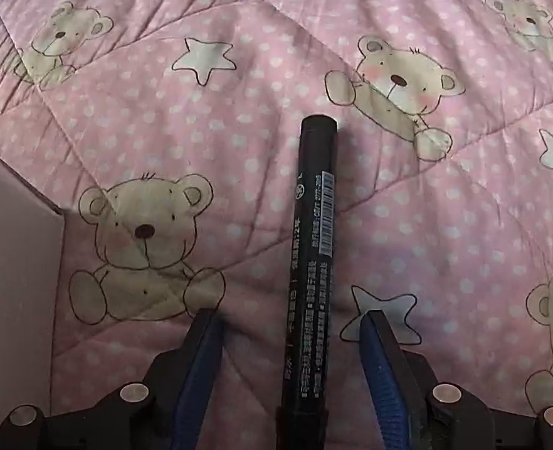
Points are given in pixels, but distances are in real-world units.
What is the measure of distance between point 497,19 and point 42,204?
0.816ft

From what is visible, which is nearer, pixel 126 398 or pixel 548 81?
pixel 126 398

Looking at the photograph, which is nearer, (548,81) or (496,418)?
(496,418)

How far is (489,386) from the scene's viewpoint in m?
0.115

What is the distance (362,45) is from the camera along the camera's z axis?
16.3 cm

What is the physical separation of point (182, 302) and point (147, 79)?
9.8cm

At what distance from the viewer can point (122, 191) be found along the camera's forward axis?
138 mm

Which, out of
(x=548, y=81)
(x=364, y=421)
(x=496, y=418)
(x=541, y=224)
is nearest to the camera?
(x=496, y=418)

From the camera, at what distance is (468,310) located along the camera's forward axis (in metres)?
0.125

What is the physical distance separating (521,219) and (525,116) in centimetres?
5.7

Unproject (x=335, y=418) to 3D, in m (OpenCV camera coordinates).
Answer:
(0.019, 0.063, 0.113)

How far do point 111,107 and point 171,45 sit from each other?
0.041 meters

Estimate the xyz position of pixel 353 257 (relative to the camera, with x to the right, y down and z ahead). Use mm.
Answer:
(26, 11, 131)

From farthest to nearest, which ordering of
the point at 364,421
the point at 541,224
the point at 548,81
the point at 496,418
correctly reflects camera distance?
the point at 548,81
the point at 541,224
the point at 364,421
the point at 496,418

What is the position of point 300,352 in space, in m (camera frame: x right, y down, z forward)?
(0.007, 0.038, 0.111)

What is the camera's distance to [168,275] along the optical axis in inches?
5.05

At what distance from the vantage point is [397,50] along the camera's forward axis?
16.3 cm

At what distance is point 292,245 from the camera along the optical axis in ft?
0.420

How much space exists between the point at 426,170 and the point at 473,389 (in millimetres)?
85

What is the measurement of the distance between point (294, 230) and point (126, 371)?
75 millimetres

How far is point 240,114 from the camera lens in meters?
0.149

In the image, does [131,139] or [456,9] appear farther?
[456,9]

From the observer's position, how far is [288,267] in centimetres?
13.0
